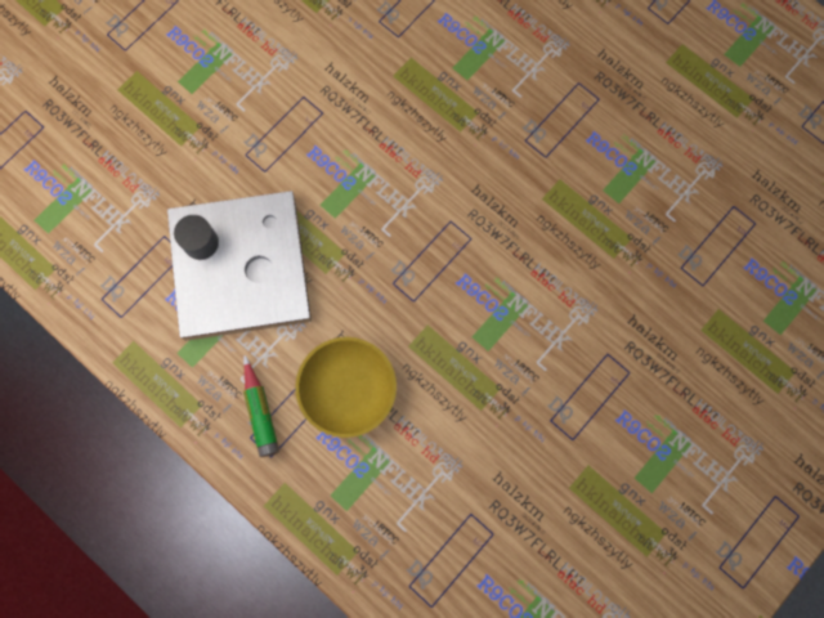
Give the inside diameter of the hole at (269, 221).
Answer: Around 1.3 centimeters.
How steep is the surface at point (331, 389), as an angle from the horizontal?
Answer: Around 0 deg.
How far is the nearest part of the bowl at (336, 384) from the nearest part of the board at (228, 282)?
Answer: Around 2.6 centimeters.
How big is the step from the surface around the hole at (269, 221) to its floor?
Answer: Around 0.7 centimeters.
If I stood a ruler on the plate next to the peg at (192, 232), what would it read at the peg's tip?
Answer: Around 3.1 centimeters.
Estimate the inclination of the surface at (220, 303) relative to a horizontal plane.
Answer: Around 0 deg.
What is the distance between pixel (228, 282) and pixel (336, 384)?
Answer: Around 12.7 centimeters.
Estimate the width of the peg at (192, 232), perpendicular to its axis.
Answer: Around 3.2 centimeters.
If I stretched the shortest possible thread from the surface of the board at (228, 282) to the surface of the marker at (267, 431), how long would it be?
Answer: Around 2.3 centimeters.
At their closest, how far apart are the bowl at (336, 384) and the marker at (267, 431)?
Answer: Around 2.7 centimeters.
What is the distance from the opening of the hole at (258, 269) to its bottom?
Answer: Around 1.2 centimeters.
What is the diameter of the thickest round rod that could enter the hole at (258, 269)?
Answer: Around 2.5 centimeters.
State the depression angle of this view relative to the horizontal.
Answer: Around 78 deg.
